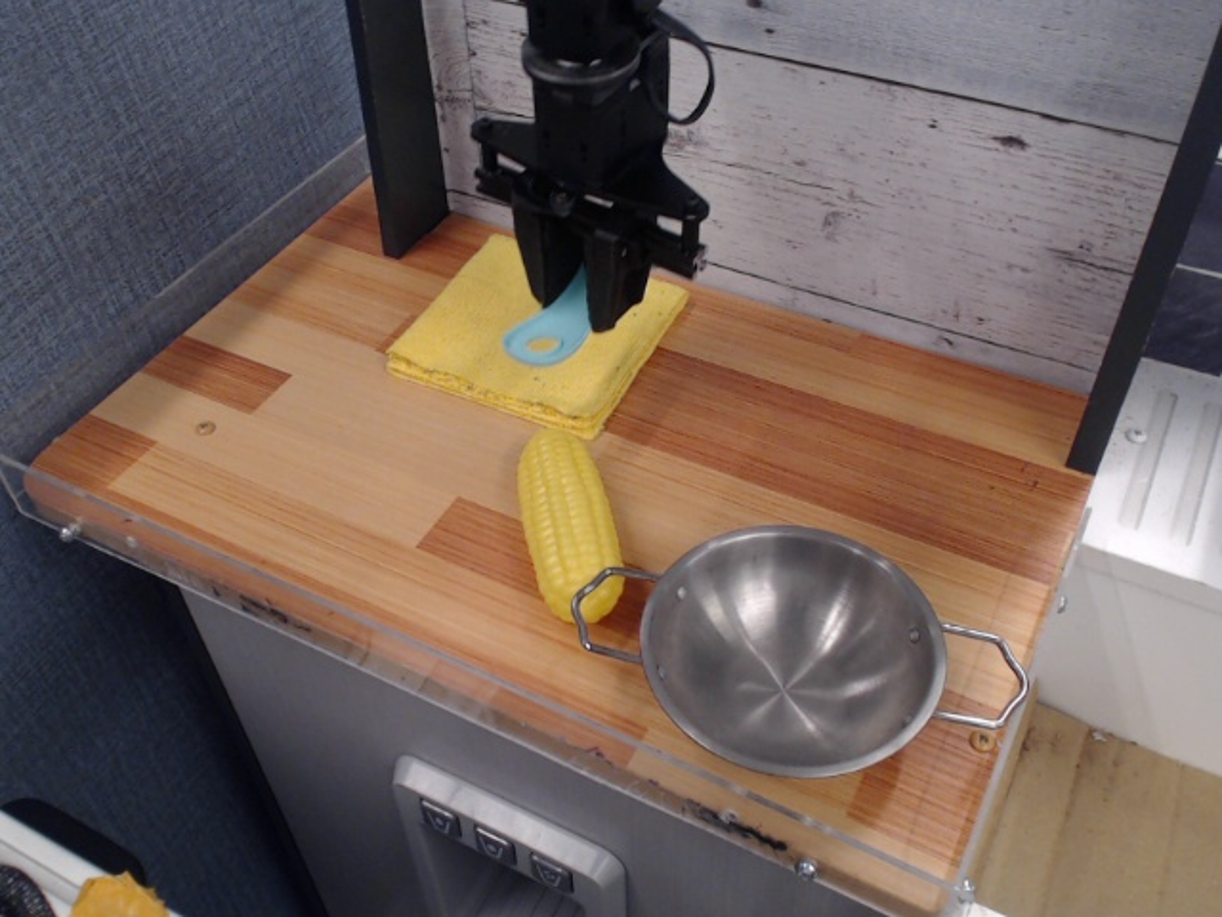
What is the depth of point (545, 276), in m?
0.458
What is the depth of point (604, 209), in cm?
43.4
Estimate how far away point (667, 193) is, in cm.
40.9
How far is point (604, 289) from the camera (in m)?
0.436
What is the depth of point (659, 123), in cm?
42.7
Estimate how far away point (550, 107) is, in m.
0.399
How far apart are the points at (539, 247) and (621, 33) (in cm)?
9.2
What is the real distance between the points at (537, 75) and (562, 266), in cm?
9.8
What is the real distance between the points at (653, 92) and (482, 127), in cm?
6.9
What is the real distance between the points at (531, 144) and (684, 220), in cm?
7.1
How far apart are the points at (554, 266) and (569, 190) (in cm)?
5.1
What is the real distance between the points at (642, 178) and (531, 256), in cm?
5.8
